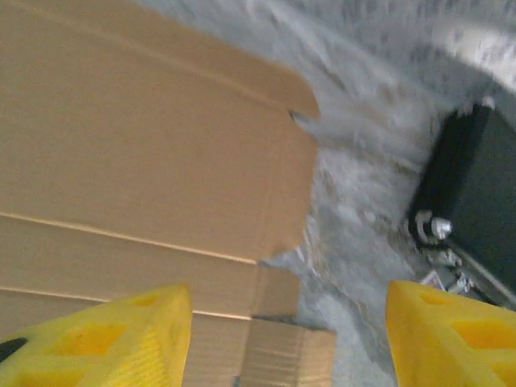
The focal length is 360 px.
the blank at (121,157) fingertip range (millimetres): 264
the black case at (498,203) horizontal side vs hand: right
tool tip to the black case at (498,203) along axis (millimetres): 310
